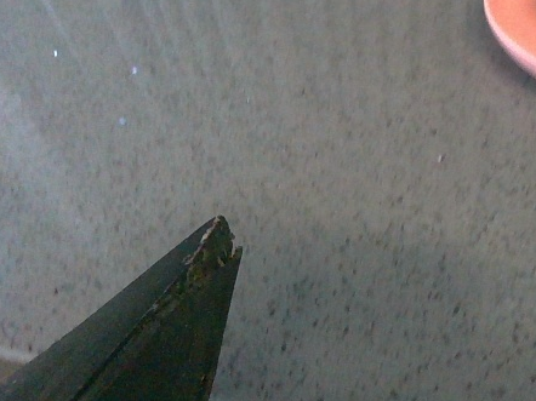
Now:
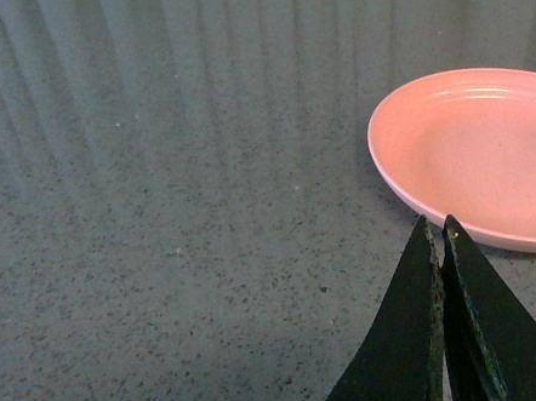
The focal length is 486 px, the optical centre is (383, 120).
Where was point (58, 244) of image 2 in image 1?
[205, 80]
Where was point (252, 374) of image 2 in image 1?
[368, 190]
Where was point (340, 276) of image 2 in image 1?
[450, 122]
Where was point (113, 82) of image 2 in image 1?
out of view
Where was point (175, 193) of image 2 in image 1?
[299, 46]
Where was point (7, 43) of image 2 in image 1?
out of view
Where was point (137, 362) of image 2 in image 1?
[272, 172]
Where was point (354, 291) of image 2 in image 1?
[463, 135]
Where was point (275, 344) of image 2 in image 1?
[389, 170]
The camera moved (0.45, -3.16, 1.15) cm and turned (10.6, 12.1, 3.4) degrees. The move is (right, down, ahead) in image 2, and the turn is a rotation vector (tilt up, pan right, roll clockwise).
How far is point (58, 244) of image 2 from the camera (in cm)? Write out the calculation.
In image 1: (205, 80)
Lens distortion: small
Without the rotation = (205, 80) rotated by (-10.6, -12.1, -3.4) degrees = (76, 186)
Parallax in y = 186 − 244 = -58 px
Pixels from centre = 186 − 120 = 66 px
Depth = (focal length × move down − pixels from centre × move ahead) ÷ parallax = (486 × (-3.16) − 66 × 1.15) ÷ (-58) = (-1535.76 − 75.9) ÷ (-58) = -1611.66 ÷ (-58) = 27.8 cm
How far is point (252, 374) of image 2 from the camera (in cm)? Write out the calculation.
In image 1: (368, 190)
Lens distortion: small
Without the rotation = (368, 190) rotated by (-10.6, -12.1, -3.4) degrees = (267, 293)
Parallax in y = 293 − 374 = -81 px
Pixels from centre = 293 − 120 = 173 px
Depth = (focal length × move down − pixels from centre × move ahead) ÷ parallax = (486 × (-3.16) − 173 × 1.15) ÷ (-81) = (-1535.76 − 198.95) ÷ (-81) = -1734.71 ÷ (-81) = 21.4 cm
